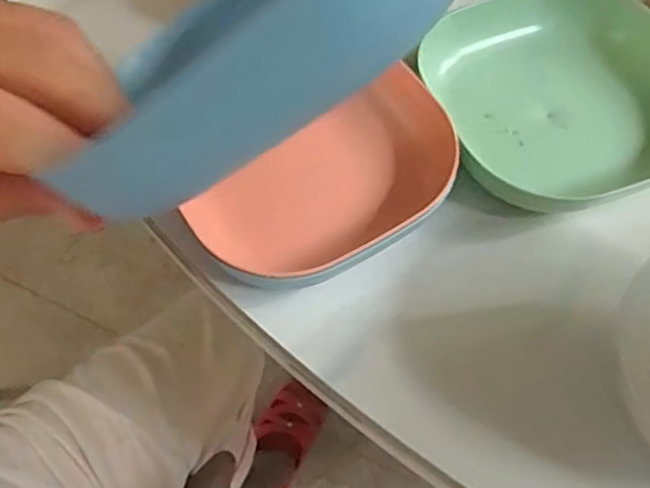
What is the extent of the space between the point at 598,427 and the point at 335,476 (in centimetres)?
76.3

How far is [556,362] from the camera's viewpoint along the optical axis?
308 millimetres

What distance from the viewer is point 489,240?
1.087 ft

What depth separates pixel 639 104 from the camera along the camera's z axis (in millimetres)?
361

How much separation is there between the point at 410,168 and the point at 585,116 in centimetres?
11.1

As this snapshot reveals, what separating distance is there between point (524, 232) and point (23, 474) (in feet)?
1.30

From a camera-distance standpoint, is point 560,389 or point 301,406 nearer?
point 560,389

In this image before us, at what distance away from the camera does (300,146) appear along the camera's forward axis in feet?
1.03

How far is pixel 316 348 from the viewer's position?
0.30m

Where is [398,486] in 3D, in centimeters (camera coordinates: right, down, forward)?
(11.0, 37.4, 99.5)

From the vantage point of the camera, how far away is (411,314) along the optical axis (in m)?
0.31

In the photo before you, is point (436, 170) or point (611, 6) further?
point (611, 6)

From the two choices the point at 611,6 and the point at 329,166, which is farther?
the point at 611,6

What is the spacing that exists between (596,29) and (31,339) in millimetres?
1032

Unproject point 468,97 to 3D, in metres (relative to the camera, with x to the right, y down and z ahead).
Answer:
(0.082, -0.086, 0.371)

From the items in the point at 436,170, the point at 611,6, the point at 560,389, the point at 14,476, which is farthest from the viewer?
the point at 14,476

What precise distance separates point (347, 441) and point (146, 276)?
44.7 cm

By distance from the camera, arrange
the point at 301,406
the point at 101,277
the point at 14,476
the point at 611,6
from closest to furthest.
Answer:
the point at 611,6
the point at 14,476
the point at 301,406
the point at 101,277

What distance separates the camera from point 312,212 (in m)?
0.32

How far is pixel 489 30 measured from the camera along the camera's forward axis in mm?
381

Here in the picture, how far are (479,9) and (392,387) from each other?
0.23 m

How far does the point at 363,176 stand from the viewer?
33.0 centimetres

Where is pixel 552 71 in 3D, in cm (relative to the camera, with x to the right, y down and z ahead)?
(13.2, -10.2, 37.8)
